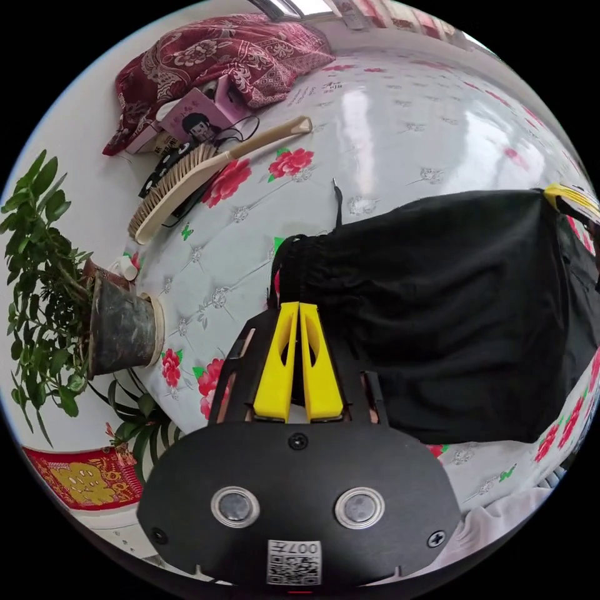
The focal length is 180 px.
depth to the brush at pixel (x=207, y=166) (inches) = 10
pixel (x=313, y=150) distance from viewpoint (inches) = 9
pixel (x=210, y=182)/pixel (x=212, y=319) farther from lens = pixel (x=210, y=182)
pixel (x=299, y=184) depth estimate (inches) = 9
